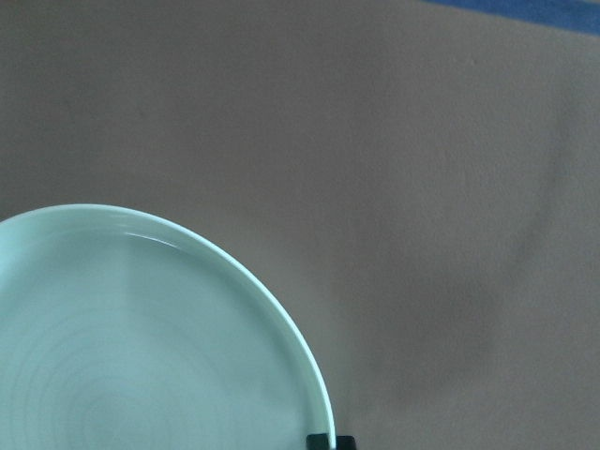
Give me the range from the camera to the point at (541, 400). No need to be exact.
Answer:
159 mm
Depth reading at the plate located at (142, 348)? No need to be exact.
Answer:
178 mm
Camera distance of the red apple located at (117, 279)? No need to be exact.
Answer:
can't see any red apple
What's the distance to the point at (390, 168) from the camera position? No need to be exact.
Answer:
164 mm
